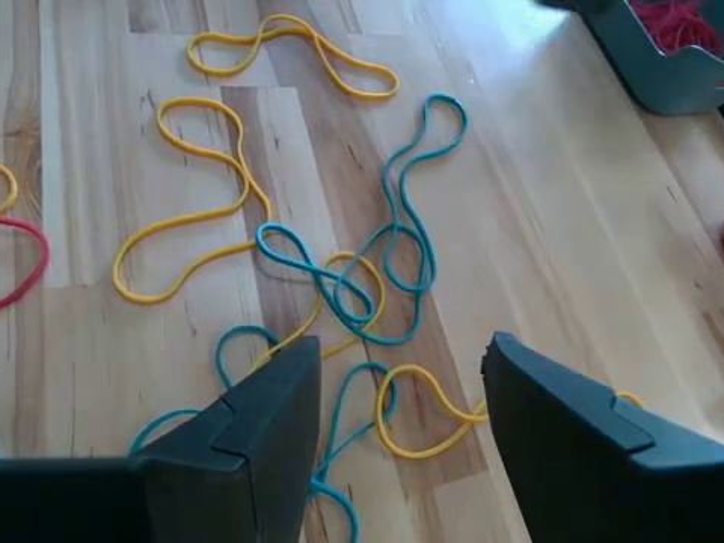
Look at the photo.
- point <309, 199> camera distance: 10 inches
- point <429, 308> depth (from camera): 10 inches
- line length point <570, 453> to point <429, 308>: 7 inches
